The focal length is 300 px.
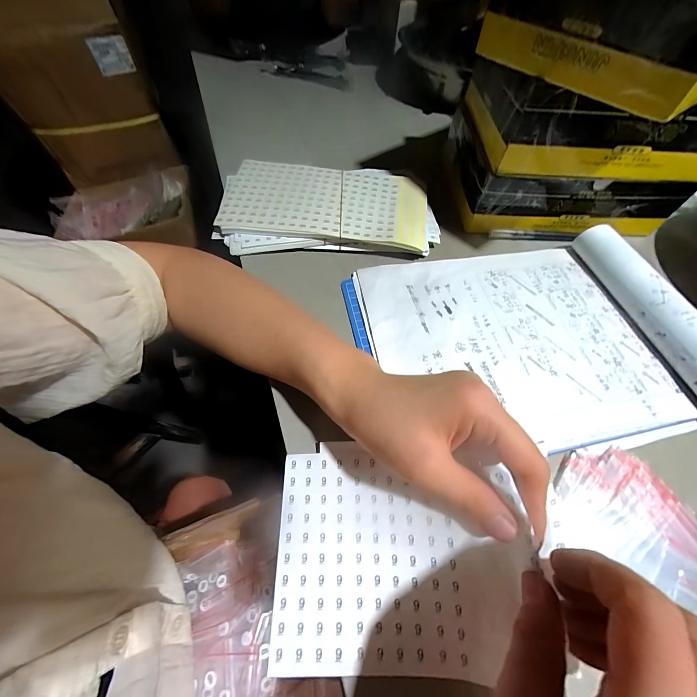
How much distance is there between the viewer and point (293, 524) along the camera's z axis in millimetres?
218

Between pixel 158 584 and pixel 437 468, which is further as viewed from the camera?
pixel 158 584

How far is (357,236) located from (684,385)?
33.4 cm

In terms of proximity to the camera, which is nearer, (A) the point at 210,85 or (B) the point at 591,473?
(B) the point at 591,473

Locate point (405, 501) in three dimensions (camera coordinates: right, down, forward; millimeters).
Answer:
(39, 106, 210)

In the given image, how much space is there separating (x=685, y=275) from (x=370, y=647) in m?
0.54

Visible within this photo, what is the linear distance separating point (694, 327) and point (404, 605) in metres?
0.34

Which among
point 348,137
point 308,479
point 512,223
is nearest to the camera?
point 308,479

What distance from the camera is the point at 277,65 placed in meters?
0.54

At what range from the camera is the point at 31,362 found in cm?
19.0

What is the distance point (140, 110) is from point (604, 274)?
3.265 ft

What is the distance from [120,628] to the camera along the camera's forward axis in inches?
7.52

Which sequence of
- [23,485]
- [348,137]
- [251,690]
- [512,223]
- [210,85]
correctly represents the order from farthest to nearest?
1. [348,137]
2. [210,85]
3. [512,223]
4. [251,690]
5. [23,485]

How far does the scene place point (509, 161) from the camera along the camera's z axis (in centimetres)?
30.1

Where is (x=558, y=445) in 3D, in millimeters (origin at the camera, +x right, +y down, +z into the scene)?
(172, 79, 248)

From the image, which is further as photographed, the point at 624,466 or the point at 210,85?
the point at 210,85

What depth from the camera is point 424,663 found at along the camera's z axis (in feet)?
0.59

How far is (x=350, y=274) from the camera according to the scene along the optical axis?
335 mm

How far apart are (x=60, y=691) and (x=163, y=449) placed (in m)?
0.98

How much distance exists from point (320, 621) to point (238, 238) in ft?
1.13

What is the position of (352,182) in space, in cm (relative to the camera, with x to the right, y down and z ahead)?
(0.5, -20.8, 38.1)

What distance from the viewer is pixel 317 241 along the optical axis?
33.9cm

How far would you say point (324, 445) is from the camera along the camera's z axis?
23.6 cm
